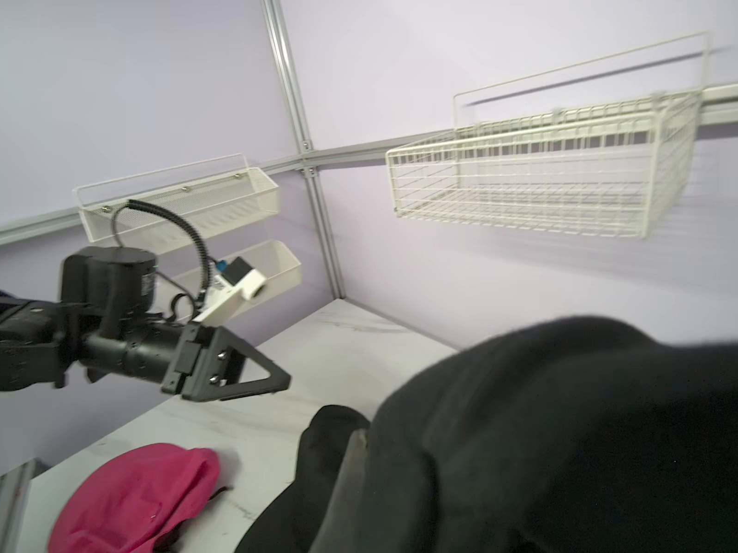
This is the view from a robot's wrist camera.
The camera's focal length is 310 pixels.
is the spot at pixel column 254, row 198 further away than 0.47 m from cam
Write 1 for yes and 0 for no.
1
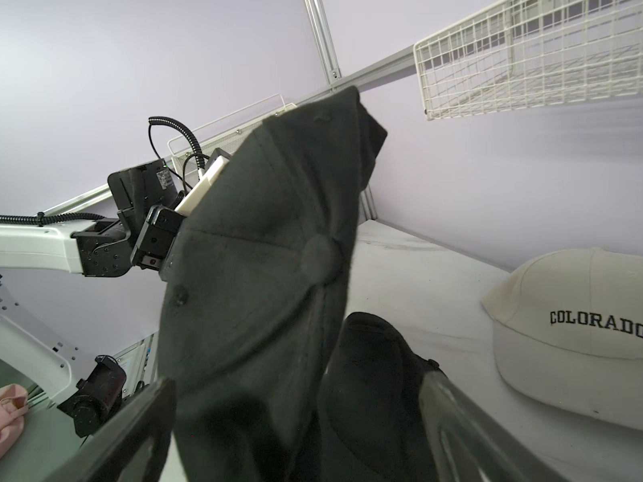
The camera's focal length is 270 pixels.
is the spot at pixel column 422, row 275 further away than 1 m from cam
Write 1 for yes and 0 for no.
0
